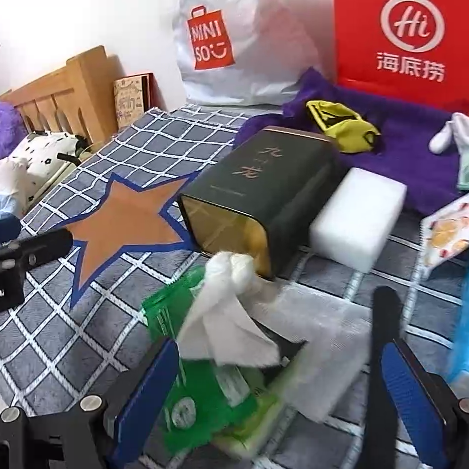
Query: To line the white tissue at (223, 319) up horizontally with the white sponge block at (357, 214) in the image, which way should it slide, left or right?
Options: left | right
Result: right
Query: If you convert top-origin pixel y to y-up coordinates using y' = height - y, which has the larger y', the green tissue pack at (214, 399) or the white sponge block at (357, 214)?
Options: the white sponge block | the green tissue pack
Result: the white sponge block
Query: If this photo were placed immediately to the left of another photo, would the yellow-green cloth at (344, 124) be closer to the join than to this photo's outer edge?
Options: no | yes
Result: yes
